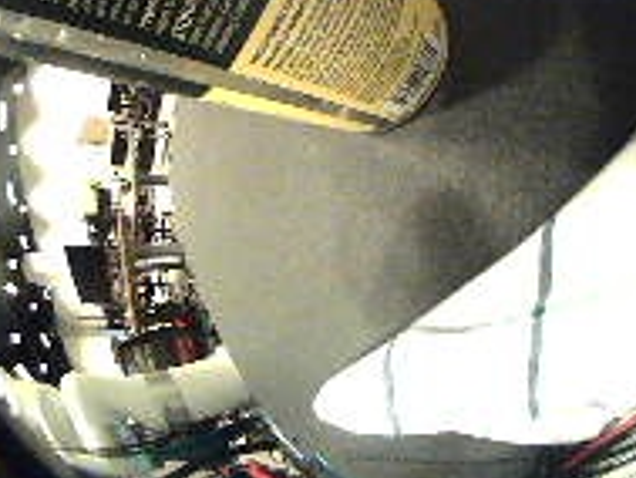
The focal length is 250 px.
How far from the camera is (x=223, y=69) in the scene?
5.0 centimetres

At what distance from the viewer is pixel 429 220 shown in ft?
0.340

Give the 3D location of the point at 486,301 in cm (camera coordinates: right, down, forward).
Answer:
(5.5, 2.6, 7.9)

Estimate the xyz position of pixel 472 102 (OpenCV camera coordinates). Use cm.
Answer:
(6.2, -5.0, 7.7)

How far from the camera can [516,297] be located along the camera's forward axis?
0.233ft

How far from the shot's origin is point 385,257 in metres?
0.124

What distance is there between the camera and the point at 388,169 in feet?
0.372

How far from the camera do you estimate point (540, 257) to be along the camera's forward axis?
6.2 cm

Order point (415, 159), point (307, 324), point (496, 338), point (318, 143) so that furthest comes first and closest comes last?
point (307, 324)
point (318, 143)
point (415, 159)
point (496, 338)

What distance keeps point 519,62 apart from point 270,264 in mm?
196

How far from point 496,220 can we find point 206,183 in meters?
0.287

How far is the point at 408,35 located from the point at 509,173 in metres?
0.064

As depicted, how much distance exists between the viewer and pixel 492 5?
2.18 inches

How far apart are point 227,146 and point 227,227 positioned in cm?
7.9

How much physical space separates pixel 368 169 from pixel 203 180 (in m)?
0.239

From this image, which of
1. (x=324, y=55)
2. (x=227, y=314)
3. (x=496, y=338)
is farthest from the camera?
(x=227, y=314)

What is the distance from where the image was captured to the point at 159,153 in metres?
3.776

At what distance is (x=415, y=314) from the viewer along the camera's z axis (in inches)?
4.59

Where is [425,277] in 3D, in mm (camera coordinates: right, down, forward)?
(46, 19, 109)

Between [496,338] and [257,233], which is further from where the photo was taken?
[257,233]

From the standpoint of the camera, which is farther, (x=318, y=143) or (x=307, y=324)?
(x=307, y=324)

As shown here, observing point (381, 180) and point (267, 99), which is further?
point (381, 180)

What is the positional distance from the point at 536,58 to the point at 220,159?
0.273m
